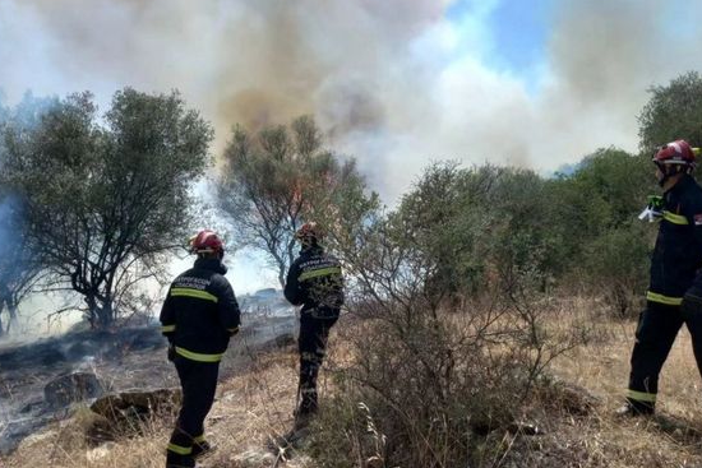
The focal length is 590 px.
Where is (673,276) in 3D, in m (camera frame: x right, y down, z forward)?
(1.90, 0.25, 3.49)

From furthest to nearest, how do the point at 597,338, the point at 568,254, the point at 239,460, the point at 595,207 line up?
the point at 595,207 > the point at 568,254 > the point at 597,338 > the point at 239,460

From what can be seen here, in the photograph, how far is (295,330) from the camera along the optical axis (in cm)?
1003

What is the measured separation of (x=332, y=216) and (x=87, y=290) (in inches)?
562

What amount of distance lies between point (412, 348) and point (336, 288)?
628 millimetres

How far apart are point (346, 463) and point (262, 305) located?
1187 cm

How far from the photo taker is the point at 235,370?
8.41 meters

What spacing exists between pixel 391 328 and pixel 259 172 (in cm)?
1829

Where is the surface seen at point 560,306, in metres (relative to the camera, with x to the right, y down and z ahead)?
(1.99, 0.69, 5.60)

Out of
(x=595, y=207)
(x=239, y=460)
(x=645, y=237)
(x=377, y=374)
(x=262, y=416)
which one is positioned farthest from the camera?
(x=595, y=207)

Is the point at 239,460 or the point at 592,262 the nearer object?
the point at 239,460

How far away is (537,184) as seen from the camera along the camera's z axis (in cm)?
2009

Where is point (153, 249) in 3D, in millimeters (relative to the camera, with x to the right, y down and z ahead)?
(-5352, 419, 15976)

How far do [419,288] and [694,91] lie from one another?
1838 cm

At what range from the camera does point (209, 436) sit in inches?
189

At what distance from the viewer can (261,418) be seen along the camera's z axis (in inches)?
188

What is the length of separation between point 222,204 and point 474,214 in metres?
18.9

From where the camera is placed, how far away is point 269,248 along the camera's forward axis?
842 inches

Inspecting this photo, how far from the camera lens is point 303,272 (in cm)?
460

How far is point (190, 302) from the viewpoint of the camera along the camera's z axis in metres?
4.20

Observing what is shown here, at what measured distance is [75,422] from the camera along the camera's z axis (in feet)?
18.0

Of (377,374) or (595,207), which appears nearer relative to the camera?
(377,374)

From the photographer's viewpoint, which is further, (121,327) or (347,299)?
(121,327)
